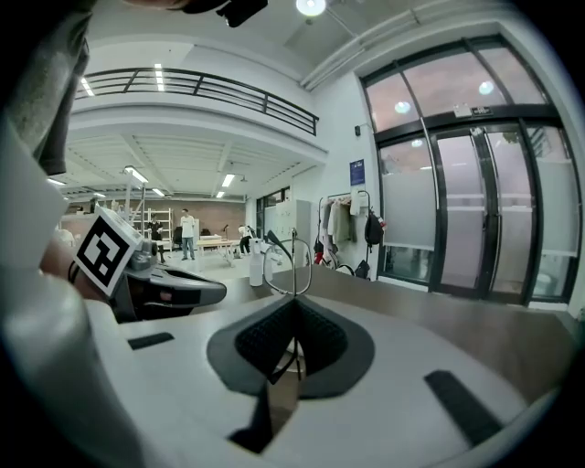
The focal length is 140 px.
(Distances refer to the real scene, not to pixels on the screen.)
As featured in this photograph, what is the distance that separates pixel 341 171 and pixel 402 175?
1.100 metres

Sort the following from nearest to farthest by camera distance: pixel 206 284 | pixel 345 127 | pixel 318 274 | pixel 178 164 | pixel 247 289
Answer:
pixel 206 284, pixel 247 289, pixel 318 274, pixel 345 127, pixel 178 164

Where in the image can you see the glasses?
(285, 266)

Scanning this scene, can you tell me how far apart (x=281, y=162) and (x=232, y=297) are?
3591 millimetres

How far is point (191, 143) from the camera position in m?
2.116

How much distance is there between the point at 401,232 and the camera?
1891mm

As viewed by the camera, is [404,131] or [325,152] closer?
[404,131]

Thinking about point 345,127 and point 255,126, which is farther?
point 345,127

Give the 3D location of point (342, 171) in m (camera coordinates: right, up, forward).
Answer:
(0.926, 1.122, 2.451)

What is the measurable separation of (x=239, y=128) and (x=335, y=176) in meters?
1.911

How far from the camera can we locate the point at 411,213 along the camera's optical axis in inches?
68.65

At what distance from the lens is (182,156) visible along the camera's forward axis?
2.495m

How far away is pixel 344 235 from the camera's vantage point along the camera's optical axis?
6.783ft

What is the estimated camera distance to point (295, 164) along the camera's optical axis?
11.463 feet

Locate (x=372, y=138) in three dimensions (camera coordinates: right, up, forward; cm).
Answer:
(140.4, 163.7, 200.9)

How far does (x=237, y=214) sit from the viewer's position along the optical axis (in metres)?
6.546

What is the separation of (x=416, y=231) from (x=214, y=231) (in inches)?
289.17

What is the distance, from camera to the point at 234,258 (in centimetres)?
474.8
